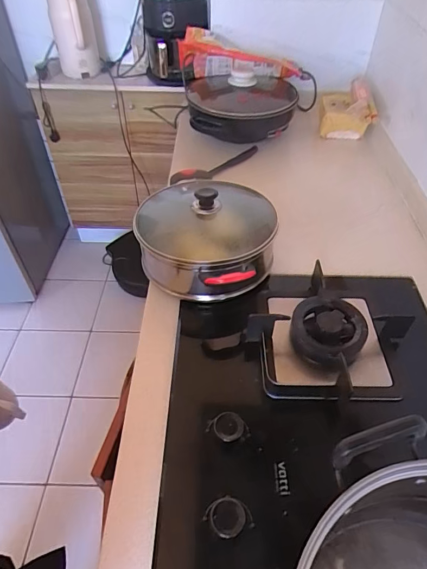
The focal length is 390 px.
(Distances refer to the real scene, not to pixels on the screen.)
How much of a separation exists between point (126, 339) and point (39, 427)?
1.520ft

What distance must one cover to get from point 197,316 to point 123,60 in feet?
5.18

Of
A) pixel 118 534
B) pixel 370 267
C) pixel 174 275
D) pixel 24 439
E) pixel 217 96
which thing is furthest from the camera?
pixel 24 439

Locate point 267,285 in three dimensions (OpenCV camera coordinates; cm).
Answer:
(10.1, 0.2, 72.8)

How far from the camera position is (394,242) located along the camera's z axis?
0.89m

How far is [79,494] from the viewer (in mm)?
1214

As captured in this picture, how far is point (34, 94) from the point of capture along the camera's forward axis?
160.2 centimetres

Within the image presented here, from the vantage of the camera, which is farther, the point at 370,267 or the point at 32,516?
the point at 32,516

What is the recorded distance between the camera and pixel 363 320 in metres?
0.62

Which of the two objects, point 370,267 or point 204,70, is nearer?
point 370,267

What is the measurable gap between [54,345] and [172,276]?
45.41 inches

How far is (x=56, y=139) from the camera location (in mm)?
1731

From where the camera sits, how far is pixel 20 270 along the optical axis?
167.2 centimetres

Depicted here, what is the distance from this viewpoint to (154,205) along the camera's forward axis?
2.802 feet

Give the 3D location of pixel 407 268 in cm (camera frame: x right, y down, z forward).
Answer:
(42.9, -3.5, 85.8)

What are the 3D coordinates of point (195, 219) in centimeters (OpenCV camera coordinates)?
(-3.3, -11.9, 71.5)

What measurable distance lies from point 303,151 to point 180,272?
2.248 feet

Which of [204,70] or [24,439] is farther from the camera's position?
[24,439]

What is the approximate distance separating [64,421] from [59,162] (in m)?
1.17

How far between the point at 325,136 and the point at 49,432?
1.33 m

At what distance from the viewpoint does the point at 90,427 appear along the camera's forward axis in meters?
1.36

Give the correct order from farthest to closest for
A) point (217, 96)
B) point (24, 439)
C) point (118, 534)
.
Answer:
1. point (24, 439)
2. point (217, 96)
3. point (118, 534)

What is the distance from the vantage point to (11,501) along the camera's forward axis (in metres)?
1.20
